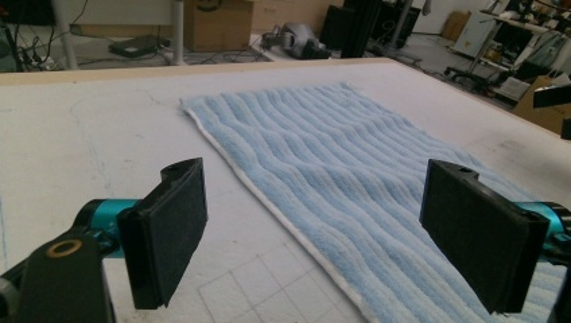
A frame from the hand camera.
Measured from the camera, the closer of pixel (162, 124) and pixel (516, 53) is pixel (162, 124).
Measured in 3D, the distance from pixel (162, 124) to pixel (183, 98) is 0.05 m.
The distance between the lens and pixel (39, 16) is 1.73 m.
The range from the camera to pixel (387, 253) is 0.20 m.
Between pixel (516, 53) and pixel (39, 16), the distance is 4.32 m.
